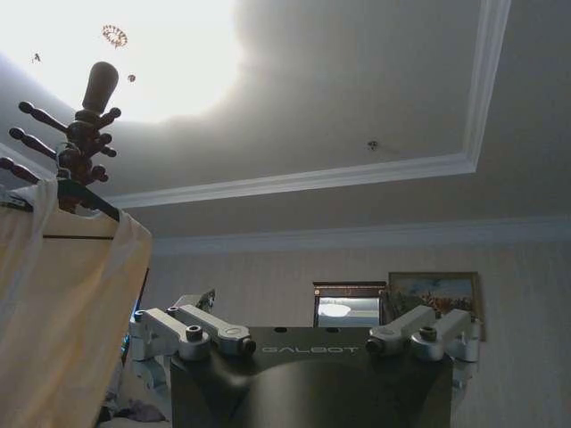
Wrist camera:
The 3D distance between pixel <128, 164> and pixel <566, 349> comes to 4.05 meters.
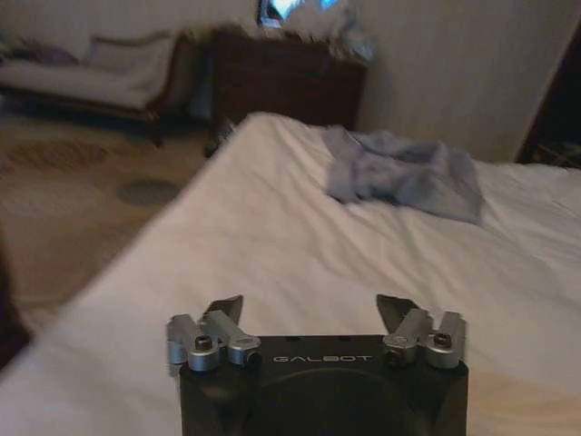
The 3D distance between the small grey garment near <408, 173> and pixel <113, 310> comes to 0.68 meters.
